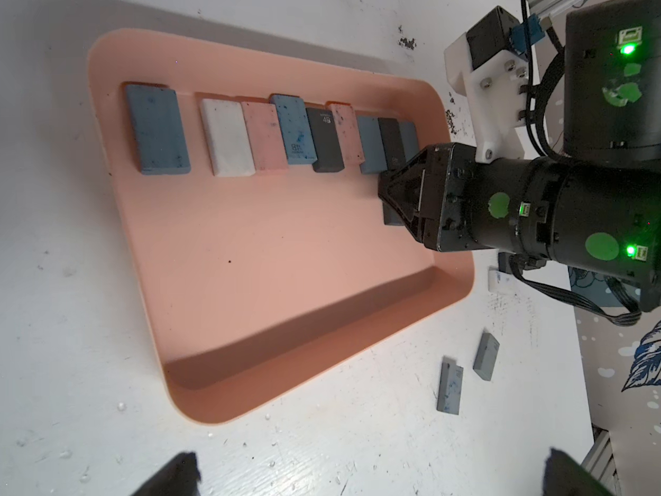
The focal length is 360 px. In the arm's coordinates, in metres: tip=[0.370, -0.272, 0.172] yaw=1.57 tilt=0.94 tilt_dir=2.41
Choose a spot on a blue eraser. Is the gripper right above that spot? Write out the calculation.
Blue eraser: pixel (294, 126)
Where the gripper would land: (203, 400)
Error right in the picture ≈ 0.050 m
Error up in the picture ≈ 0.171 m
Picture right, in the arm's axes = (cos(yaw), sin(yaw)) = (cos(1.57), sin(1.57)) = (0.001, 1.000)
Picture up, in the arm's axes = (-sin(yaw), cos(yaw)) = (-1.000, 0.001)
Move = error right · picture right + error up · picture up = 0.050 · (0.001, 1.000) + 0.171 · (-1.000, 0.001) = (-0.171, 0.050) m
Goal = tip + move = (0.370, -0.272) + (-0.171, 0.050) = (0.199, -0.222) m
Length of the move = √((-0.171)² + 0.050²) = 0.178 m
Lined up (within 0.02 m)? 0.178 ≥ 0.02, so no
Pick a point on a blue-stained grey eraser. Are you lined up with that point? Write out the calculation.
Blue-stained grey eraser: pixel (154, 106)
Where the gripper would land: (203, 400)
Error right in the picture ≈ -0.036 m
Error up in the picture ≈ 0.150 m
Picture right, in the arm's axes = (cos(yaw), sin(yaw)) = (cos(1.57), sin(1.57)) = (0.001, 1.000)
Picture up, in the arm's axes = (-sin(yaw), cos(yaw)) = (-1.000, 0.001)
Move = error right · picture right + error up · picture up = -0.036 · (0.001, 1.000) + 0.150 · (-1.000, 0.001) = (-0.150, -0.036) m
Goal = tip + move = (0.370, -0.272) + (-0.150, -0.036) = (0.220, -0.308) m
Length of the move = √((-0.150)² + (-0.036)²) = 0.154 m
Lined up (within 0.02 m)? 0.154 ≥ 0.02, so no
